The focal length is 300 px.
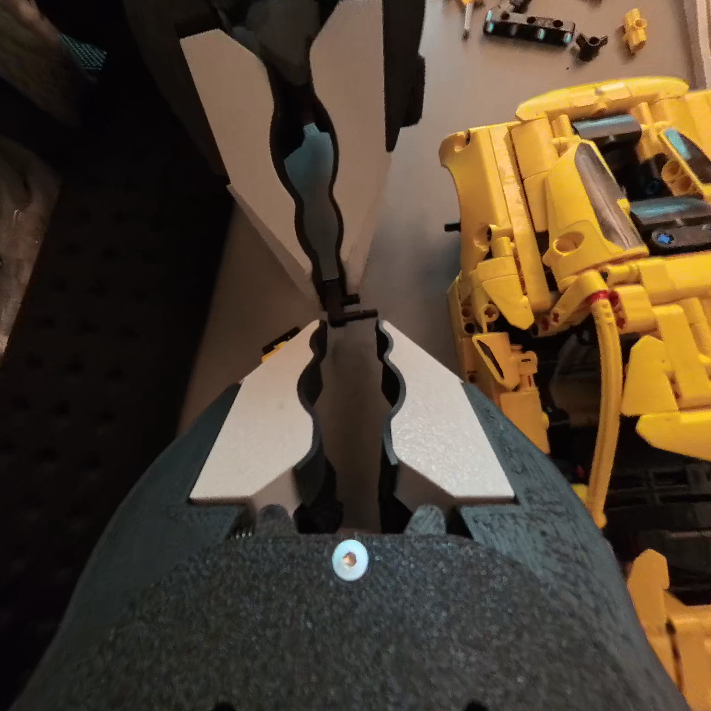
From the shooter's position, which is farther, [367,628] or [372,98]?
[372,98]

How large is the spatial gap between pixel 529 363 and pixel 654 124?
108 millimetres

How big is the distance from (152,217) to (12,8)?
0.103m

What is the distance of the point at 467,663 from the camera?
4.0 centimetres

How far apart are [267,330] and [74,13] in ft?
0.710

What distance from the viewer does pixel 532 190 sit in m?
0.119

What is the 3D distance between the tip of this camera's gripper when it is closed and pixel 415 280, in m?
0.048

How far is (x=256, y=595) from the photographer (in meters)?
0.046

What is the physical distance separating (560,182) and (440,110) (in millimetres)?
120

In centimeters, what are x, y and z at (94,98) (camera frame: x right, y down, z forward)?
(-16.1, -15.8, 18.4)

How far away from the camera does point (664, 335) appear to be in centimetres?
8.8

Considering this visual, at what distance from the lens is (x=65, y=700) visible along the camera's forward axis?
1.46 inches

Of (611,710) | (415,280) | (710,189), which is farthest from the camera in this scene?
(415,280)

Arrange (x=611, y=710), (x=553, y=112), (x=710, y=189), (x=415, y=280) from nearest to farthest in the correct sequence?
(x=611, y=710) < (x=710, y=189) < (x=553, y=112) < (x=415, y=280)

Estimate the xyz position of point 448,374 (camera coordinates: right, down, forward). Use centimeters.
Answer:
(3.1, 0.6, 9.8)

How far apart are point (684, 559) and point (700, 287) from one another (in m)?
0.089

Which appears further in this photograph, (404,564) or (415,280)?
(415,280)

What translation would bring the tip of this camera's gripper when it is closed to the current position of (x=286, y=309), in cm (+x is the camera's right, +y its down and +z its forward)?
(-3.9, -1.1, 2.0)

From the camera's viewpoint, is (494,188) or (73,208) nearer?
(494,188)

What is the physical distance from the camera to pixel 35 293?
6.44 inches

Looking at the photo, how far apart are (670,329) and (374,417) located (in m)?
0.116

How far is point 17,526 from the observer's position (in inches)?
5.58

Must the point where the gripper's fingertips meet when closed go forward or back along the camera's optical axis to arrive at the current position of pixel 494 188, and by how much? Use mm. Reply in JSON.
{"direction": "back", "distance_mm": 29}

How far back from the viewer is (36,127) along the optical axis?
0.182m

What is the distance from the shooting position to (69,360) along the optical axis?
0.155m

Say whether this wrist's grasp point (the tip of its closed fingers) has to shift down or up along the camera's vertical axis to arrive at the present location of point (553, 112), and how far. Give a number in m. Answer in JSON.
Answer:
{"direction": "up", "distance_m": 0.085}

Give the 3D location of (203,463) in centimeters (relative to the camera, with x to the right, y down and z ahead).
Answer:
(-3.6, 2.5, 7.0)
